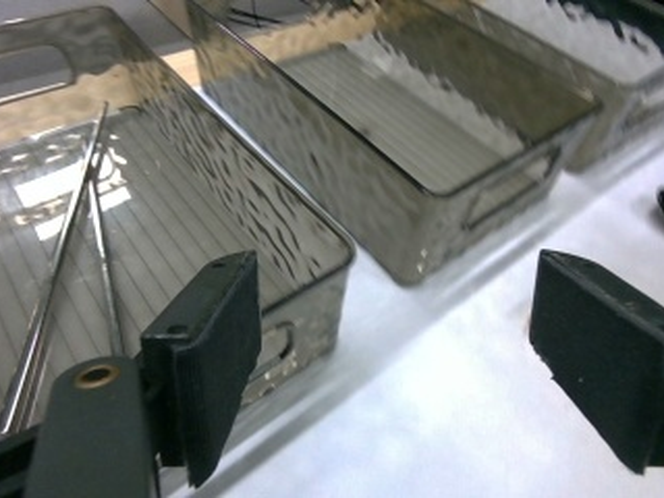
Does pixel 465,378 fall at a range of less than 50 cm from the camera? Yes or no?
Yes
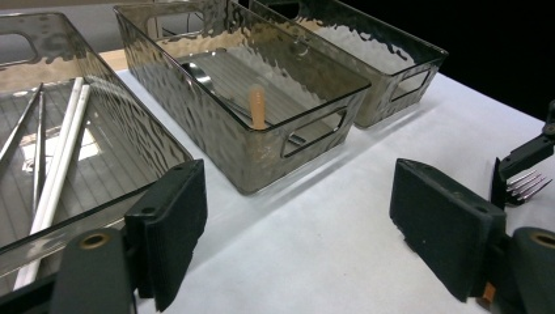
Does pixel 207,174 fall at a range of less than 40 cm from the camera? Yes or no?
Yes
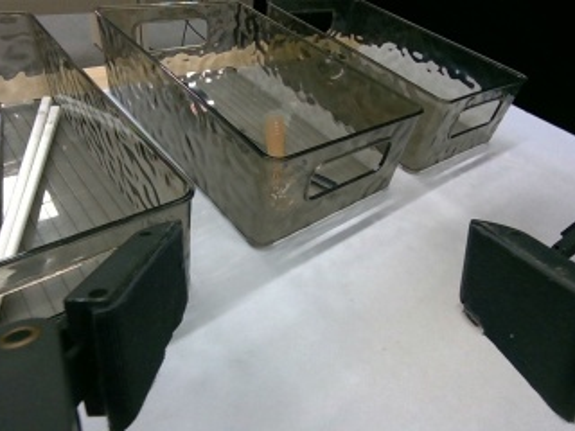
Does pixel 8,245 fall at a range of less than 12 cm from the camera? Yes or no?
No
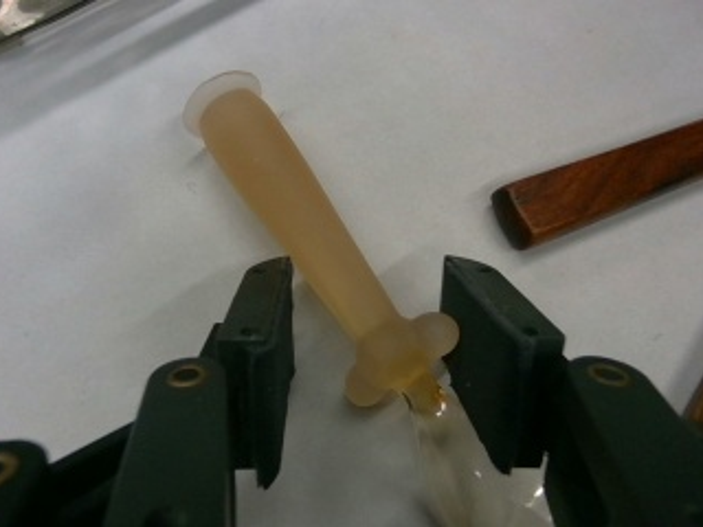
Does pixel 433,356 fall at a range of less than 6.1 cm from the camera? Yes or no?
No
